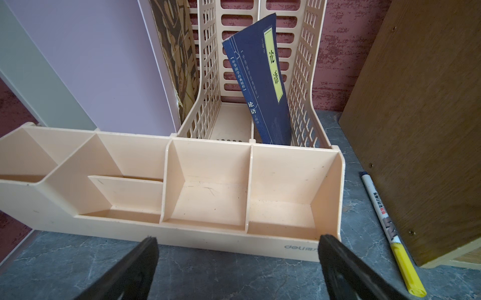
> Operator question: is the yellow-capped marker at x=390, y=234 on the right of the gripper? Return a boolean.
True
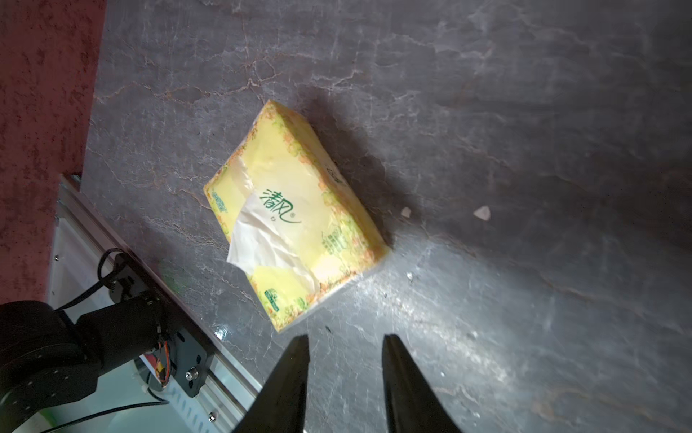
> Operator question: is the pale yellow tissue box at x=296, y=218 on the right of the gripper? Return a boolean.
False
